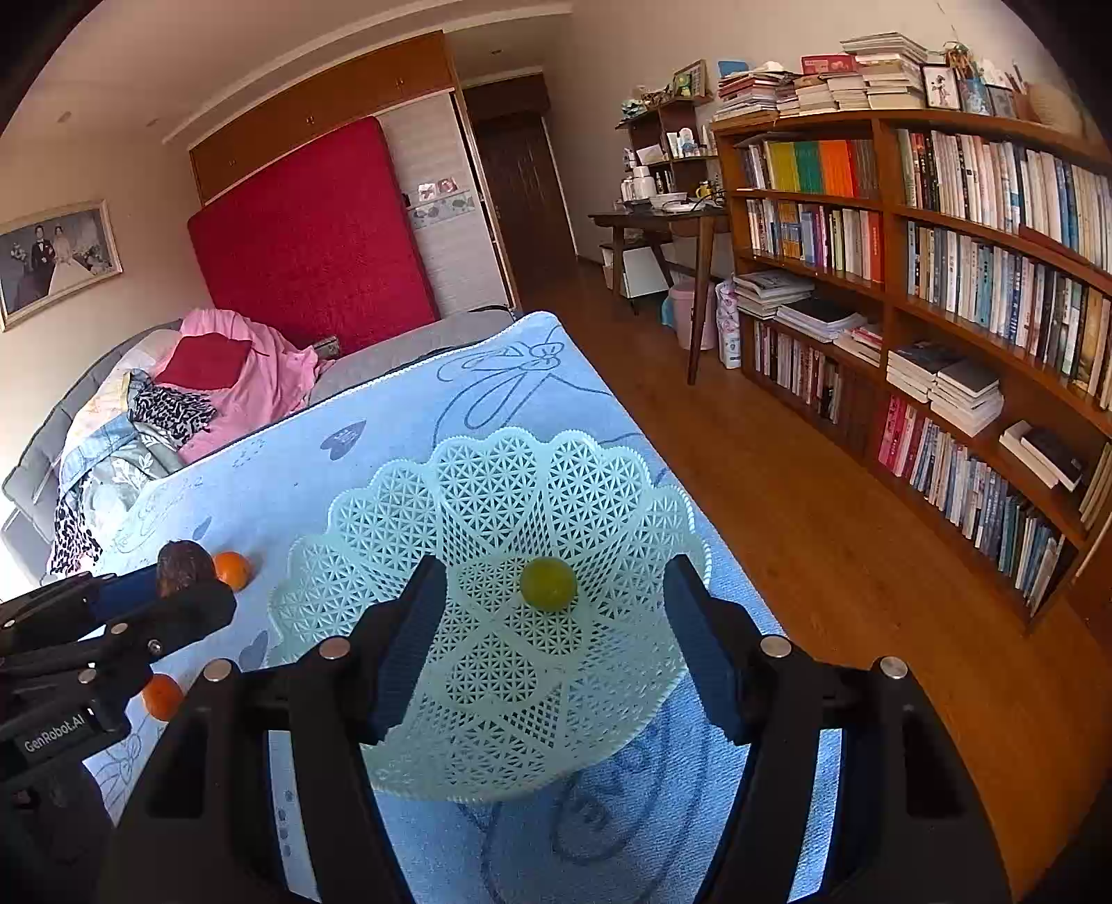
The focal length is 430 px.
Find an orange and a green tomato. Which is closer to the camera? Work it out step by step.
Orange: at (233, 569), depth ≈ 28.0 cm
Green tomato: at (546, 578), depth ≈ 20.8 cm
Depths: 20.8 < 28.0
Answer: green tomato
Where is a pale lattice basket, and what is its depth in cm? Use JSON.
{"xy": [522, 698], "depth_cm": 17.8}
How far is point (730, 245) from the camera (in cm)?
165.0
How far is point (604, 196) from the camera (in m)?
3.375
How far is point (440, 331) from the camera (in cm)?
207.5
